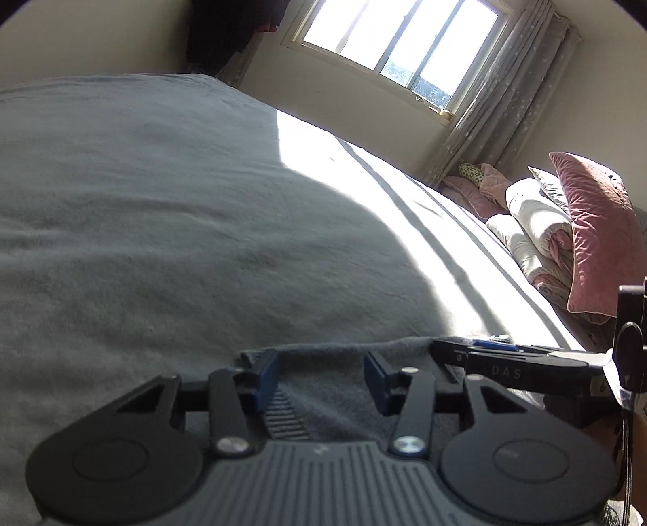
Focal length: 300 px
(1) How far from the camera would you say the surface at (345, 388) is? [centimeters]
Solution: About 16.9 cm.
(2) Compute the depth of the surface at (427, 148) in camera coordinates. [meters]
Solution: About 2.136 m from the camera.
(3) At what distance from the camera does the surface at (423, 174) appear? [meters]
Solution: 2.150 m.
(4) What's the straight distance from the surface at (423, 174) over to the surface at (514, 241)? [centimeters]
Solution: Roughly 133.1 cm.
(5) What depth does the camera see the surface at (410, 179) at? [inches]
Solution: The surface at (410, 179) sits about 45.7 in away.
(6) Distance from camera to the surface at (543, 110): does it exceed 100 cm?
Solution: Yes.
